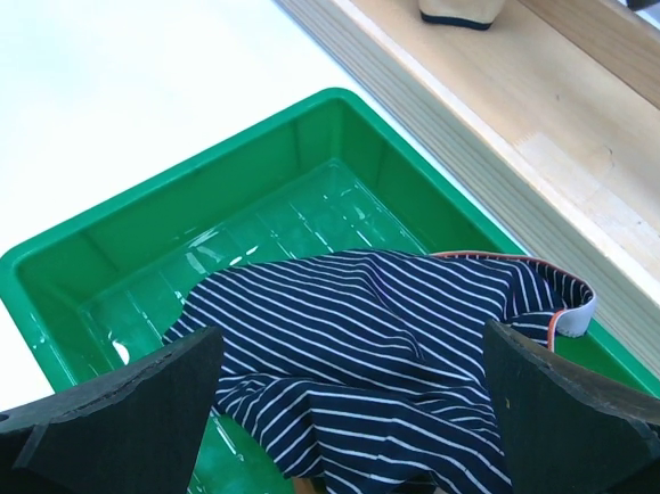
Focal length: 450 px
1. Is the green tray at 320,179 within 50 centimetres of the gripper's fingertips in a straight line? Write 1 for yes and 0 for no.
1
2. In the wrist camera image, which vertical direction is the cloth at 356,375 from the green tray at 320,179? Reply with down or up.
down
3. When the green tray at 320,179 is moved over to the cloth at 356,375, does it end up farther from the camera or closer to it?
closer
